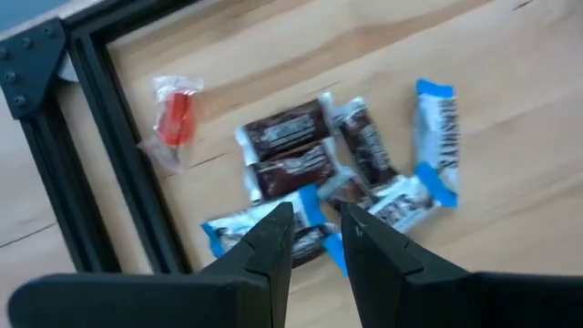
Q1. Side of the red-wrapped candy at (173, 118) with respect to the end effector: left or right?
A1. From what I can see, left.

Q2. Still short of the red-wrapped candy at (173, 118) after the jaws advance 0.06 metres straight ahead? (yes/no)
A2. Yes

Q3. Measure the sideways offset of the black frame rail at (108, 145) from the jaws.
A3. That's 0.151 metres left.

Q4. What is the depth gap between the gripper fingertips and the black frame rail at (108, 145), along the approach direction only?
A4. About 0.118 metres.

